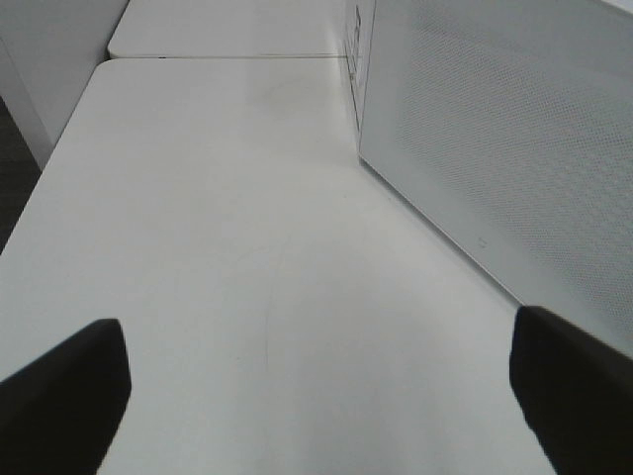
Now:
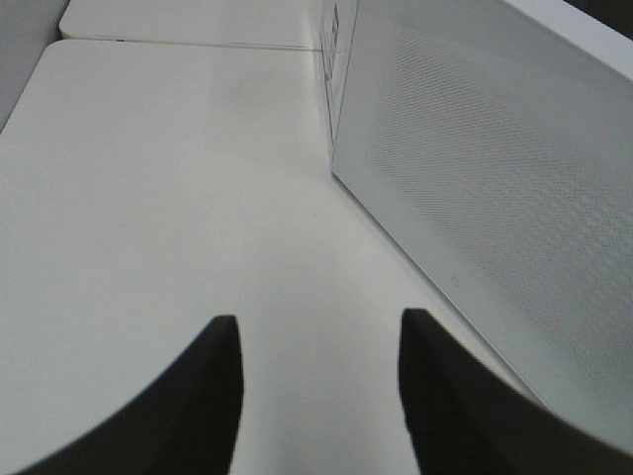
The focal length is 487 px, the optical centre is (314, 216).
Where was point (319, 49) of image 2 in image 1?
[344, 56]
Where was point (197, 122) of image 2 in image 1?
[233, 123]
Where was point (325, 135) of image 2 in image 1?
[353, 129]
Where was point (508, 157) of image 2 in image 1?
[523, 113]
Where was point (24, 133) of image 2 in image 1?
[80, 138]
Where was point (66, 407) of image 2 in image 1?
hidden
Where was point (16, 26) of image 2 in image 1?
[71, 45]
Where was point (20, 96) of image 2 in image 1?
[75, 108]
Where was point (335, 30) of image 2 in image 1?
[358, 30]
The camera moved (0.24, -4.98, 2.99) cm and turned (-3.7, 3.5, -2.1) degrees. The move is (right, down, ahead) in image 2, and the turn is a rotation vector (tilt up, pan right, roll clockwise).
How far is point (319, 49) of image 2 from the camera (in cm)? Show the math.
Same point in image 1: (344, 56)
Lens distortion: small
Without the rotation = (344, 56) rotated by (3.7, -3.5, 2.1) degrees = (321, 21)
Shift in y = 21 − 49 = -28 px
Pixels from centre = 21 − 216 = -195 px
Depth = (focal length × move down − pixels from centre × move ahead) / shift = (487 × (-4.98) − (-195) × 2.99) / (-28) = (-2425.26 − (-583.05)) / (-28) = -1842.21 / (-28) = 65.8 cm
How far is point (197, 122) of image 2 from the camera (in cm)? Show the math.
Same point in image 1: (233, 123)
Lens distortion: small
Without the rotation = (233, 123) rotated by (3.7, -3.5, 2.1) degrees = (205, 85)
Shift in y = 85 − 122 = -37 px
Pixels from centre = 85 − 216 = -131 px
Depth = (focal length × move down − pixels from centre × move ahead) / shift = (487 × (-4.98) − (-131) × 2.99) / (-37) = (-2425.26 − (-391.69)) / (-37) = -2033.57 / (-37) = 55.0 cm
